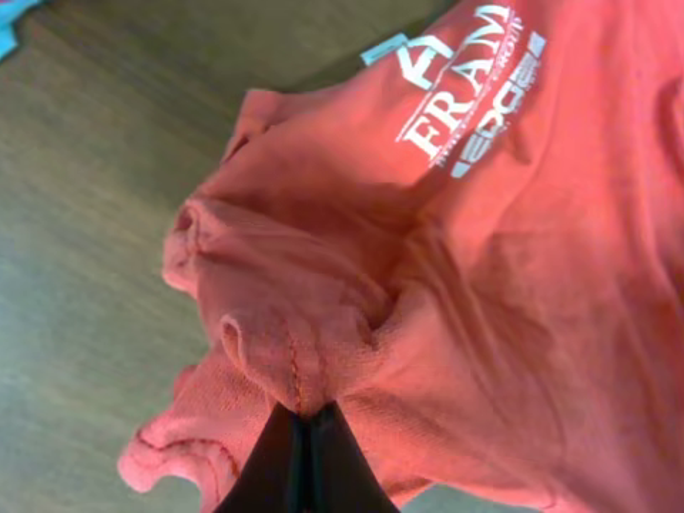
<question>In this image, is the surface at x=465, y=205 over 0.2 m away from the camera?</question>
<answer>Yes.</answer>
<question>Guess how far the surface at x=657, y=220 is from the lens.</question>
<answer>Roughly 0.321 m.</answer>
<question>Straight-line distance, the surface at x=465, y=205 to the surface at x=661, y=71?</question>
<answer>Roughly 0.160 m.</answer>
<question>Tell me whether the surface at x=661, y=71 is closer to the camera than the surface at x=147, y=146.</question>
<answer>No.</answer>
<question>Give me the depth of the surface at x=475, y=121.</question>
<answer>Roughly 0.272 m.</answer>
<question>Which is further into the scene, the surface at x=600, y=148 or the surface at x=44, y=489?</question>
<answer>The surface at x=600, y=148.</answer>
